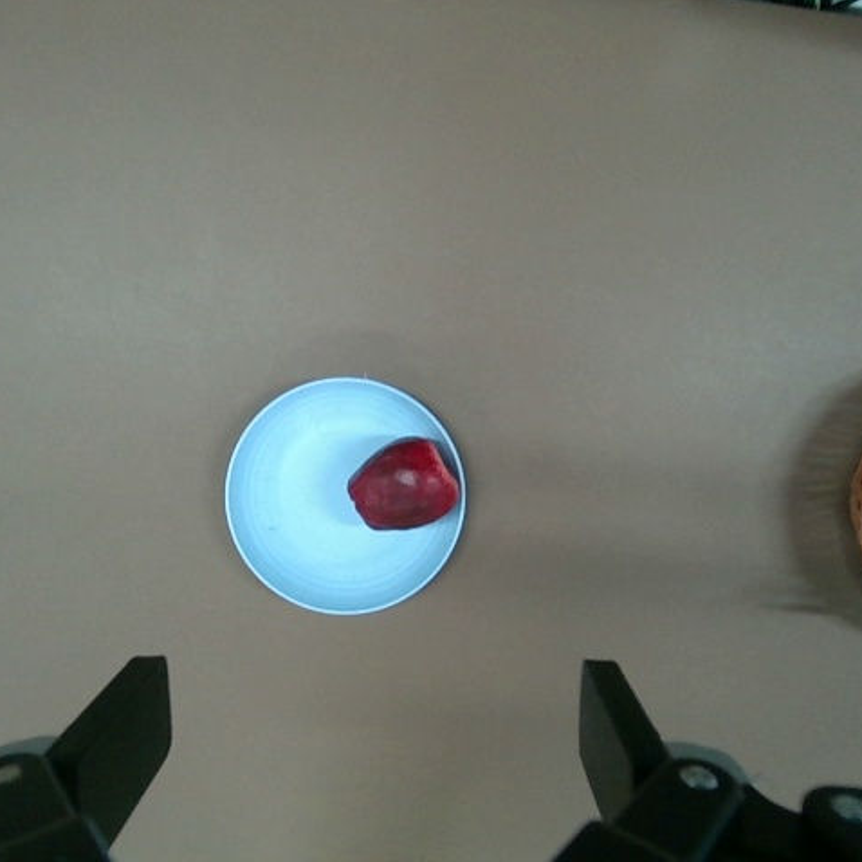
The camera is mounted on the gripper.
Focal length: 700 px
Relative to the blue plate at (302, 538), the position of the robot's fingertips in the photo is lower.
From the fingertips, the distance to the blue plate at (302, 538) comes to 0.444 m.
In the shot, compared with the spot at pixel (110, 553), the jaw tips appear lower.
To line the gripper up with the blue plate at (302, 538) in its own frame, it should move 0.090 m left and 0.062 m down.
